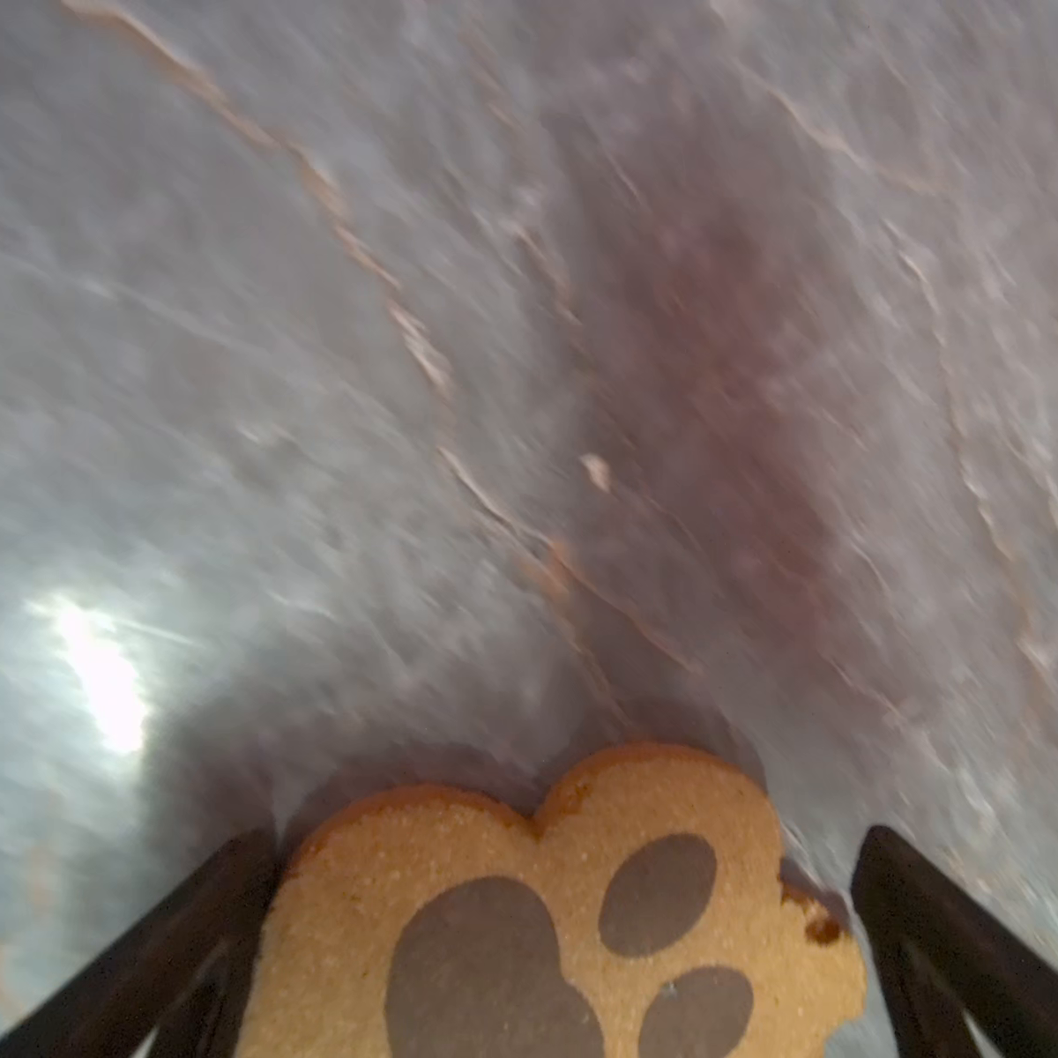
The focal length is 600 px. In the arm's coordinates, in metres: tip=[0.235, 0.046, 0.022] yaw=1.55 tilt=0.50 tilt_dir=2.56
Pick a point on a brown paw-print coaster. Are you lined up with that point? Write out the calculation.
Brown paw-print coaster: at (547, 915)
Spot straight below the gripper: (539, 832)
Gap right in the picture ≈ 0.001 m
Gap up in the picture ≈ -0.014 m
Picture right, in the arm's axes = (cos(yaw), sin(yaw)) = (cos(1.55), sin(1.55)) = (0.021, 1.000)
Picture up, in the arm's axes = (-sin(yaw), cos(yaw)) = (-1.000, 0.021)
Move = gap right × picture right + gap up × picture up = 0.001 × (0.021, 1.000) + (-0.014) × (-1.000, 0.021) = (0.014, 0.001) m
Goal = tip + move = (0.235, 0.046) + (0.014, 0.001) = (0.249, 0.047) m
Distance to move = √(0.014² + 0.001²) = 0.014 m
Lined up (within 0.02 m)? 0.014 < 0.02, so yes
